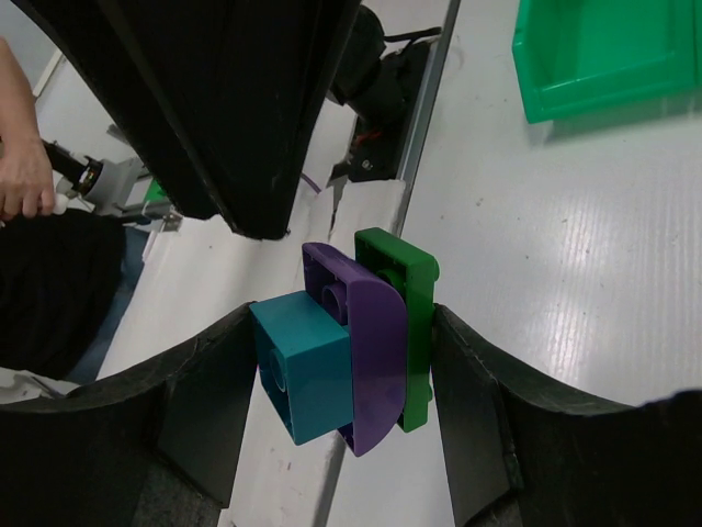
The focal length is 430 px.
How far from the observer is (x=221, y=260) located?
682 mm

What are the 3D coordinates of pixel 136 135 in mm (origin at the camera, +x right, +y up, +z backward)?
(-74, 41, -141)

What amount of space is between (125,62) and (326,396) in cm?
12.1

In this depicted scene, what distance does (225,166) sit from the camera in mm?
95

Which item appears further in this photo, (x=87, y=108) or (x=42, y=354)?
(x=87, y=108)

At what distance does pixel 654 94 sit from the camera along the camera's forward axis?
0.323m

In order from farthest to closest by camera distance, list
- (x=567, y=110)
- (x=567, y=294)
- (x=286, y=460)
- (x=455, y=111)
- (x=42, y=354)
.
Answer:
1. (x=42, y=354)
2. (x=455, y=111)
3. (x=286, y=460)
4. (x=567, y=110)
5. (x=567, y=294)

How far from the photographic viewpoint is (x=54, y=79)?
6.558 feet

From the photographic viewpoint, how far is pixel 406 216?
469 millimetres

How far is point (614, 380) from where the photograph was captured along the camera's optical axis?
0.949 feet

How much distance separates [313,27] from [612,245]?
306 millimetres

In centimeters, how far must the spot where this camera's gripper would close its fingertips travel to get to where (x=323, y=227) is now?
40.3

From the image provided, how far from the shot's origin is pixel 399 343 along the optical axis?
125 mm

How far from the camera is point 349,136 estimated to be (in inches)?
23.52

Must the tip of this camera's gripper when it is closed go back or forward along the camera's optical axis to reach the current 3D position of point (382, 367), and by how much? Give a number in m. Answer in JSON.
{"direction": "back", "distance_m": 0.025}

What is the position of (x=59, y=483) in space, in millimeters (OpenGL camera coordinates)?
(-39, -29, -56)

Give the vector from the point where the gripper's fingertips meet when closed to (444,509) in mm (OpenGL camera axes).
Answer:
(70, -170, -176)

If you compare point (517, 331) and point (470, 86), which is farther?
point (470, 86)

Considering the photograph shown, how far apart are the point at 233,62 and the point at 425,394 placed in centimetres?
10.7

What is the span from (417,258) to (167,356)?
69 millimetres

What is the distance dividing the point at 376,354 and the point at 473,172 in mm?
350

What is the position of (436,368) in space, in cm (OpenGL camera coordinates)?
(2.4, -3.3, -13.4)

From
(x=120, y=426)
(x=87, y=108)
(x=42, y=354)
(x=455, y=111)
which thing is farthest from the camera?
(x=87, y=108)

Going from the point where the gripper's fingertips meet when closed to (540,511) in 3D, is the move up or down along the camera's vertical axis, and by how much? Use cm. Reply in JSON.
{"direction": "down", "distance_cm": 1.9}

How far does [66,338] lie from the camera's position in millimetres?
842

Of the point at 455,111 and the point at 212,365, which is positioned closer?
the point at 212,365
